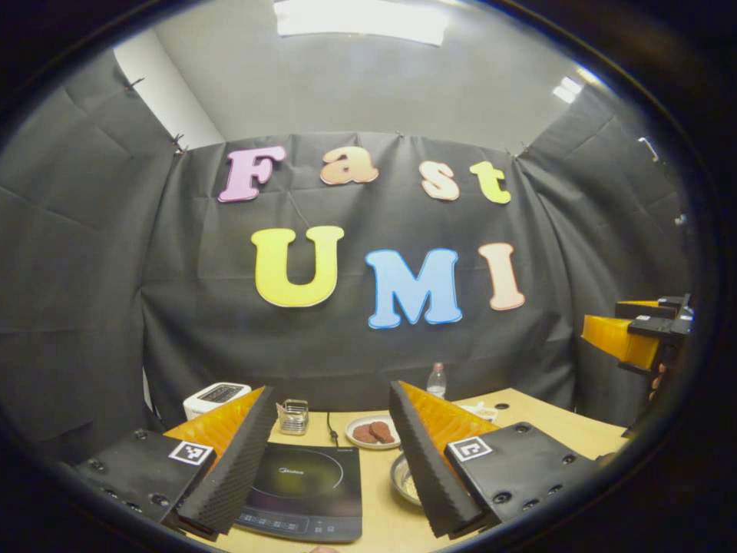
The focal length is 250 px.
[request] The surface at x=303, y=296 and the surface at x=456, y=172: which is further from the camera?
[reply] the surface at x=456, y=172
[request] How far apart, point to point, are the surface at x=456, y=172 and the surface at x=218, y=169?
[reply] approx. 46.4 in
[request] How far from the camera would you say the surface at x=218, y=169 is?
[reply] approx. 36.3 in
[request] Which object has the greater depth, the surface at x=339, y=191 or the surface at x=483, y=153?
[reply] the surface at x=483, y=153
[request] How far away from the viewer does the surface at x=371, y=287 sit?
[reply] approx. 35.5 in
[request] Need depth of the surface at x=176, y=145 from the camera.
[reply] approx. 36.1 in
